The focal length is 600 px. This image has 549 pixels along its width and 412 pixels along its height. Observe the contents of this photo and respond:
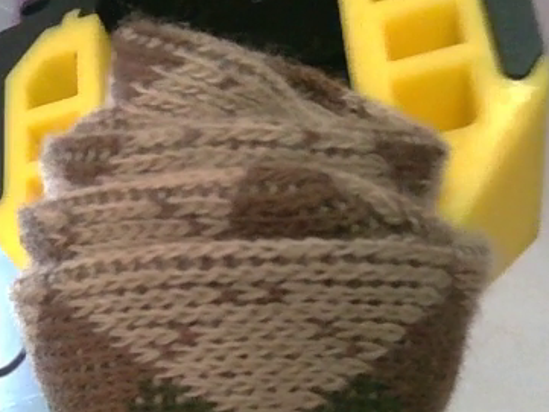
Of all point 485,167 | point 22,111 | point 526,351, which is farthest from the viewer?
point 526,351

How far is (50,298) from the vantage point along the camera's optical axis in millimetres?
60

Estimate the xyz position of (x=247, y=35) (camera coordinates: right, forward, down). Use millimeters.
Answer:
(-6, 137, -38)

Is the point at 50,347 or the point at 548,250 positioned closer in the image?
the point at 50,347

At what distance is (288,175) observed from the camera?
0.059 meters

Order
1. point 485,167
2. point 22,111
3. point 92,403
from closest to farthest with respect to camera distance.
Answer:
point 92,403
point 485,167
point 22,111

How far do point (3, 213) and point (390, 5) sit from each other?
0.239ft

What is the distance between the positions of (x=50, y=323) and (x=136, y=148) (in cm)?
2.1

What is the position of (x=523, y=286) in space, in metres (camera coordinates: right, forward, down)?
(0.129, 0.318, 0.042)

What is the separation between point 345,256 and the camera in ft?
0.187

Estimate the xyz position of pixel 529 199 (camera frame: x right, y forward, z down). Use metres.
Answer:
(0.037, 0.090, -0.001)

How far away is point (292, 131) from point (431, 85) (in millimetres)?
35

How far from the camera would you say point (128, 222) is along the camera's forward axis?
0.200 ft

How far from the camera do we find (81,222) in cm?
6.2

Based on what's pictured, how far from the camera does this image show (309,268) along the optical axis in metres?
0.056

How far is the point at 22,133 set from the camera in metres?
0.108

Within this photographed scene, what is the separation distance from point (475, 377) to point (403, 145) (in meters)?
0.269

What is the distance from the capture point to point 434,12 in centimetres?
9.4

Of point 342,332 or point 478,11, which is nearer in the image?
point 342,332

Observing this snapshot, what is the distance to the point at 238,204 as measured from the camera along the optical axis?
0.191 ft

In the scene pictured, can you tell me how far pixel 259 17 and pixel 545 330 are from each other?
0.237 meters

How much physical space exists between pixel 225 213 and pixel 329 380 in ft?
0.062

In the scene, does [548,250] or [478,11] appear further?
[548,250]
